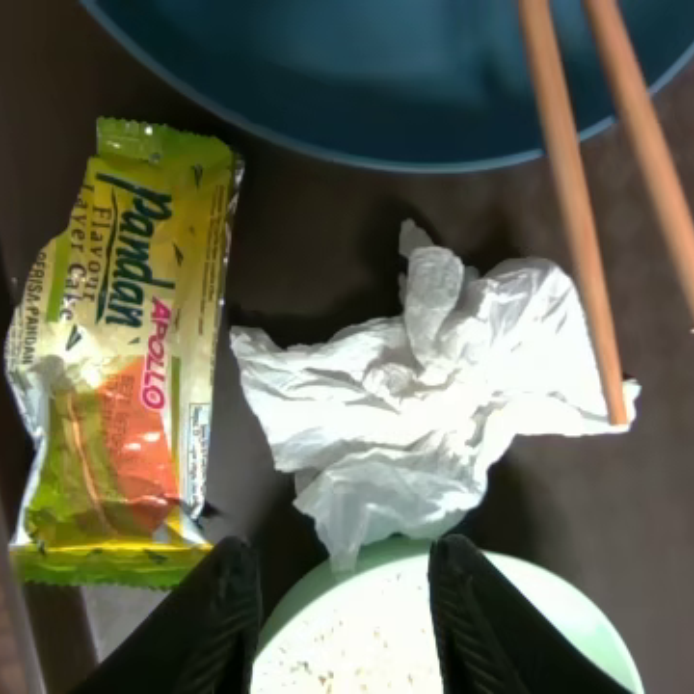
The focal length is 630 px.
[request] Width of the yellow-green snack wrapper at (112, 334) please. Round it. Answer in a sentence.
[reply] The estimated width of the yellow-green snack wrapper at (112, 334) is 6 cm.
[request] Please, the length of the yellow-green snack wrapper at (112, 334)? Round it. Answer in a sentence.
[reply] A ruler laid along the yellow-green snack wrapper at (112, 334) would read about 13 cm.
[request] What's the z-distance of the white tissue at (396, 405) from the camera? Round it. Answer in a sentence.
[reply] The distance from the camera to the white tissue at (396, 405) comes out to 18 cm.
